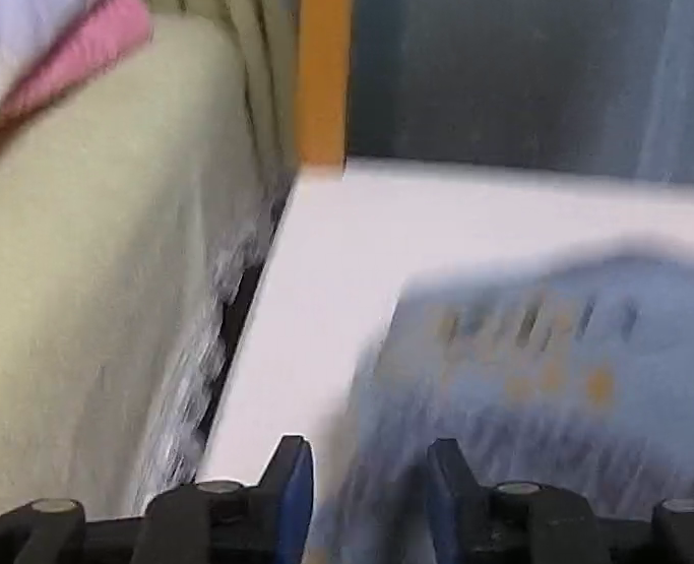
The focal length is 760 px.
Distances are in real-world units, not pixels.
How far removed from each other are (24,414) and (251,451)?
0.140 meters

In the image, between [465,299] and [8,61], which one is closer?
[465,299]

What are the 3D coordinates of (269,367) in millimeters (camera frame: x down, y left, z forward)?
(34, 31, 299)

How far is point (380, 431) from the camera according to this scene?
19.2cm

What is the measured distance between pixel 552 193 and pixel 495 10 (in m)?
0.480

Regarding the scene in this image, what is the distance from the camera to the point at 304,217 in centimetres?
39.2

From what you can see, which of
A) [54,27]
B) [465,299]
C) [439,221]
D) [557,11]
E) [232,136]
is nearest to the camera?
[465,299]

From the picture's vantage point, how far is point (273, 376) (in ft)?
0.971

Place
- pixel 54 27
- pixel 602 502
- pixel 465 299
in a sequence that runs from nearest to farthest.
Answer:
pixel 602 502 → pixel 465 299 → pixel 54 27

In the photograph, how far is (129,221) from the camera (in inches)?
18.19

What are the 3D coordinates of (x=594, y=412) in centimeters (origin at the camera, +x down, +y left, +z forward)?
(3.6, -6.9, 20.1)

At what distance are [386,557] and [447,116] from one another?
2.599 ft

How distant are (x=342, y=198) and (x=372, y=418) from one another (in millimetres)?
229

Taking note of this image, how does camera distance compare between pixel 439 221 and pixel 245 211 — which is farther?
pixel 245 211

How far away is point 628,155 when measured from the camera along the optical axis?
937 mm

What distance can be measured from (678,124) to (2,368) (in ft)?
2.914

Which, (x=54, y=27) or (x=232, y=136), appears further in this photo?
(x=232, y=136)

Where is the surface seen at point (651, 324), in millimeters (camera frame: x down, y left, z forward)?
(14, -97, 228)

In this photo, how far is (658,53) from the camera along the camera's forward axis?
0.858m

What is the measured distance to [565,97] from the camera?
0.880 meters

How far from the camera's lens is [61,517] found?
0.093m

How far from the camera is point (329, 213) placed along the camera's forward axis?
0.395 metres

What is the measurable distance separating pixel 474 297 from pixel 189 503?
0.525ft
